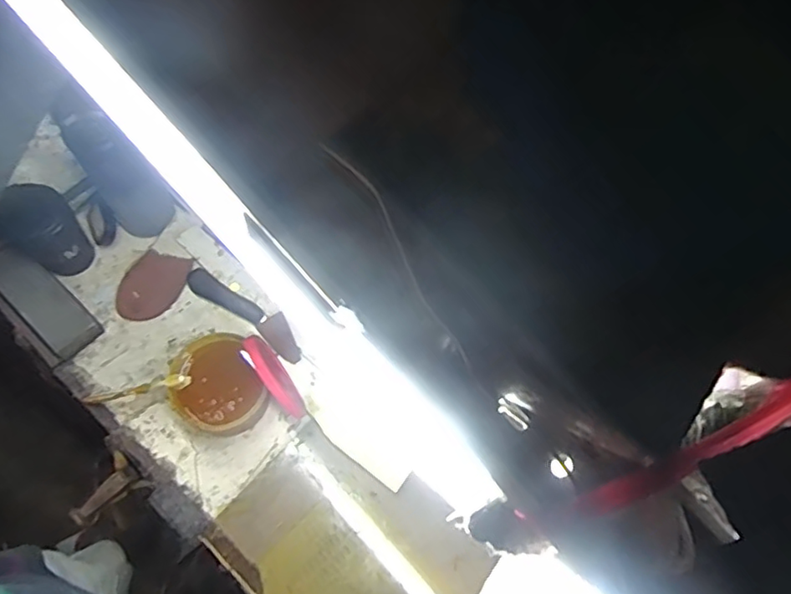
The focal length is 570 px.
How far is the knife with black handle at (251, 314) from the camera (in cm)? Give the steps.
Opposite edges: (190, 270), (301, 351)
True span: about 19.8 cm
Span in the image = sqrt((301 - 190)^2 + (351 - 270)^2) = 137 px
Depth = focal length * true span / span in the image = 570 * 19.8 / 137 = 82.4 cm
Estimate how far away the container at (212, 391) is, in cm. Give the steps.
Opposite edges: (220, 332), (220, 436)
True span: about 13.4 cm
Span in the image = 436 - 332 = 104 px
Depth = focal length * true span / span in the image = 570 * 13.4 / 104 = 73.4 cm
